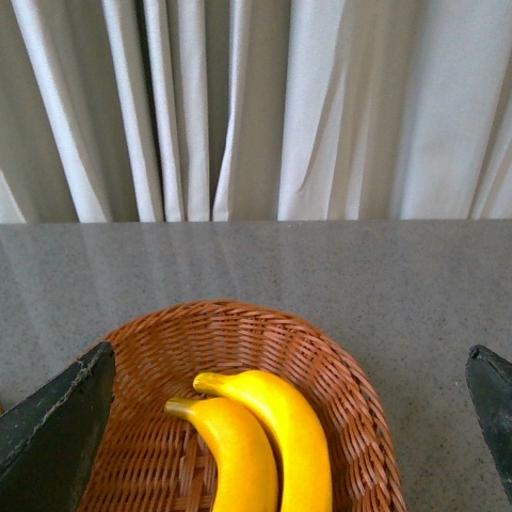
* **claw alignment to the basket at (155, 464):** left by 3.3 inches, then down by 8.7 inches
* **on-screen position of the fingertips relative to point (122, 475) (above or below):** above
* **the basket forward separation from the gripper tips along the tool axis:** 4.8 inches
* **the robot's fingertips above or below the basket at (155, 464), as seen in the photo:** above
